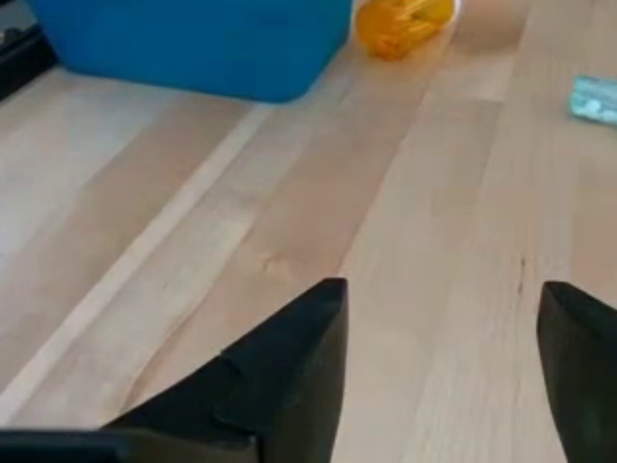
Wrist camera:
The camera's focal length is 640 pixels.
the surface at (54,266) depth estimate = 29.1 cm
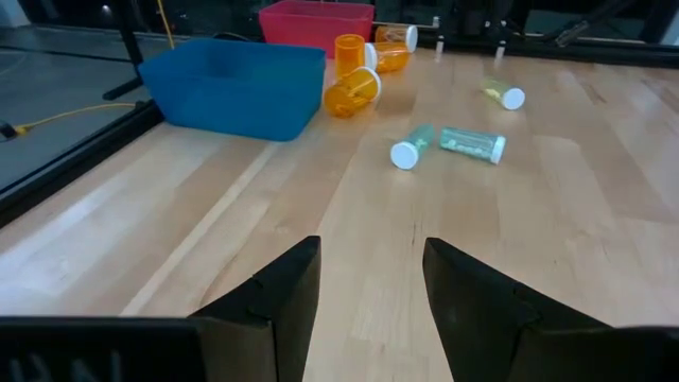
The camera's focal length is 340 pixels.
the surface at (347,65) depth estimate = 45.7 cm
